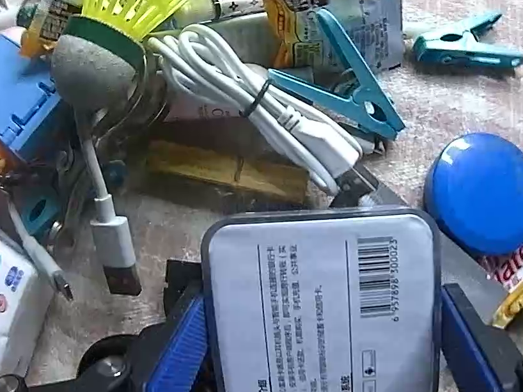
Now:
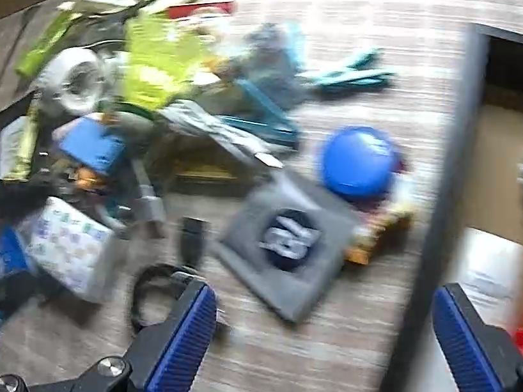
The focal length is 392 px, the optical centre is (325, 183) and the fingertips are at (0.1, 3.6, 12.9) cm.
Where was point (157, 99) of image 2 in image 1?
[146, 17]
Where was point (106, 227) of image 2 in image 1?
[26, 260]
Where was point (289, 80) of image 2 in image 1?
[390, 30]
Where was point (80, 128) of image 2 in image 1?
out of view
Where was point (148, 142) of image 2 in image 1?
[114, 106]
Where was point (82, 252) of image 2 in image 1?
out of view
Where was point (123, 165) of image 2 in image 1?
[59, 143]
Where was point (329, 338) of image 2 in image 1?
out of view
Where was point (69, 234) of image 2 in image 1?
out of view
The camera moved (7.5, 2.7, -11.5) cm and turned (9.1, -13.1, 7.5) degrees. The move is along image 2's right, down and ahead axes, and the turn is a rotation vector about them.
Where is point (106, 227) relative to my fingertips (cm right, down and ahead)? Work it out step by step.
Same point in image 1: (26, 260)
Lens distortion: noticeable, but triangulation still works here
With the camera's turn undone = (26, 260) rotated by (-9.1, 13.1, -7.5) degrees = (153, 343)
Parallax in y = 343 − 227 = 116 px
Pixels from centre = 343 − 183 = 160 px
Depth = (focal length × move down − pixels from centre × move ahead) ÷ parallax = (392 × 2.7 − 160 × (-11.5)) ÷ 116 = (1058.4 − (-1840)) ÷ 116 = 2898.4 ÷ 116 = 25.0 cm
Right of the camera ≈ -15.8 cm
Down from the camera ≈ 3.2 cm
Offset = (right, down, depth) − fingertips = (-15.8, 3.2, 25.0) − (0.1, 3.6, 12.9) = (-15.9, -0.4, 12.1) cm
Would closing now pinch that exact spot? no
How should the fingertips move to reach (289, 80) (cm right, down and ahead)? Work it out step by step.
Same point in image 1: (390, 30)
Lens distortion: noticeable, but triangulation still works here
With the camera's turn undone = (390, 30) rotated by (-9.1, 13.1, -7.5) degrees = (464, 78)
Parallax in x = 464 − 289 = 175 px
Pixels from centre = 464 − 325 = 139 px
Depth = (focal length × move right − pixels from centre × move ahead) ÷ parallax = (392 × 7.5 − 139 × (-11.5)) ÷ 175 = (2940 − (-1598.5)) ÷ 175 = 4538.5 ÷ 175 = 25.9 cm
Right of the camera = (x − centre x) × depth ÷ focal length = (289 − 325) × 25.9 ÷ 392 = -2.4 cm
Down from the camera = (y − centre y) × depth ÷ focal length = (80 − 183) × 25.9 ÷ 392 = -6.8 cm
Offset = (right, down, depth) − fingertips = (-2.4, -6.8, 25.9) − (0.1, 3.6, 12.9) = (-2.5, -10.4, 13.0) cm
Would closing now pinch that exact spot? no
